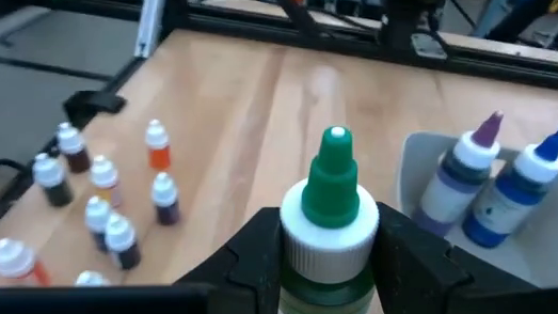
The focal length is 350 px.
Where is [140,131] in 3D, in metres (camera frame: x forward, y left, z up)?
(0.368, 0.145, 0.026)

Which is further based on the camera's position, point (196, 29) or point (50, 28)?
point (50, 28)

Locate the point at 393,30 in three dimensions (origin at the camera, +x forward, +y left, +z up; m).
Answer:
(0.536, -0.179, 0.198)

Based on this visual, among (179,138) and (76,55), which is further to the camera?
(76,55)

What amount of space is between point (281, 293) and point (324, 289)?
13 millimetres

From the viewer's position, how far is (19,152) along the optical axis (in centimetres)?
144.6

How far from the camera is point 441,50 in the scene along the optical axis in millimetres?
554

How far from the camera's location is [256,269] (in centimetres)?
6.5

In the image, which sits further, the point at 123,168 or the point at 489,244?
the point at 123,168

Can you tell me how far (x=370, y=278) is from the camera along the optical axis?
0.312ft

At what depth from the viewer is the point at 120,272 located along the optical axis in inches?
9.87

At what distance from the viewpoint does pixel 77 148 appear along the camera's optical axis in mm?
302

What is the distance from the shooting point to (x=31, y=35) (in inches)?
85.85

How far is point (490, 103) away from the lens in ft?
1.620

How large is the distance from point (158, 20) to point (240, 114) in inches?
8.67

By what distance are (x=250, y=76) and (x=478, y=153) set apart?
31.6 centimetres

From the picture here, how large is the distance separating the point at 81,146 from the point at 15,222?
0.247 feet
